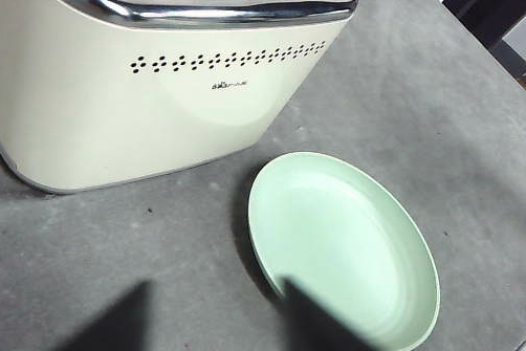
1. camera to the toaster located at (114,74) distance pls
Roughly is fine.
26 cm
2. Measure the width of the plate located at (330,232) from the image. Roughly is fine.
20 cm
